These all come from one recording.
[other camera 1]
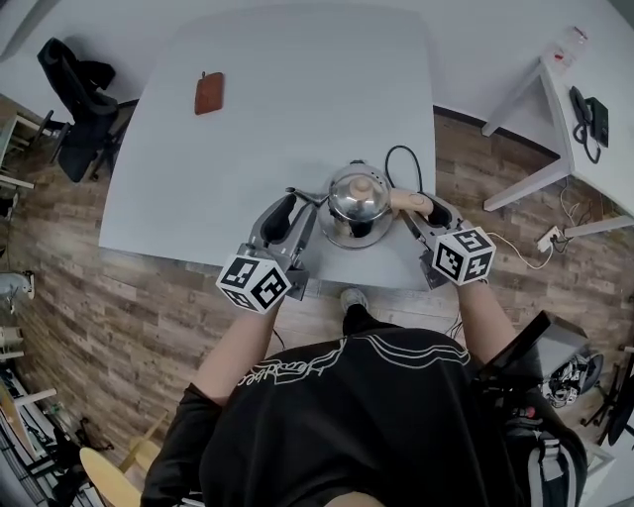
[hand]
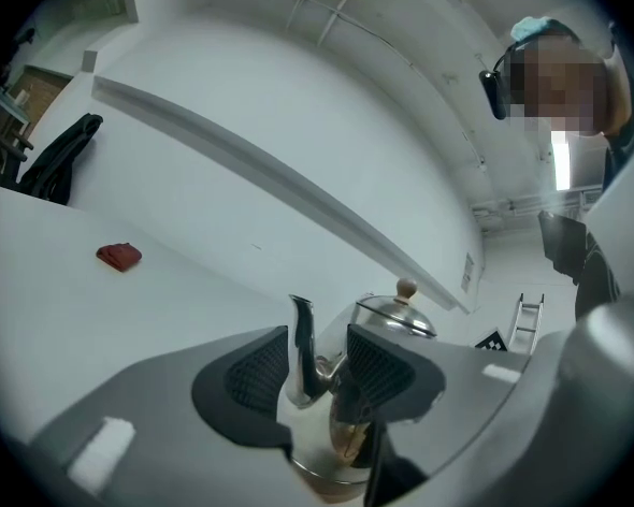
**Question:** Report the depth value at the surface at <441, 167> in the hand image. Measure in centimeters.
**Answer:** The z-distance from the camera to the surface at <441, 167> in the hand image is 158.4 cm.

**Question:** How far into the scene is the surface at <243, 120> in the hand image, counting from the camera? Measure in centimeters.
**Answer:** The surface at <243, 120> in the hand image lies at roughly 76.7 cm from the camera.

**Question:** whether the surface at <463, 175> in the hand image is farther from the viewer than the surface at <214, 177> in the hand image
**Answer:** Yes.

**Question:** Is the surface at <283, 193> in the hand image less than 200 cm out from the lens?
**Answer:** Yes.

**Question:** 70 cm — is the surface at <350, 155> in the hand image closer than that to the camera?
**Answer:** No.

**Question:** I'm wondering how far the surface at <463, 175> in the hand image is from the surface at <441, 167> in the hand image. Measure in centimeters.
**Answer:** The direct distance between the surface at <441, 167> in the hand image and the surface at <463, 175> in the hand image works out to 48.3 cm.

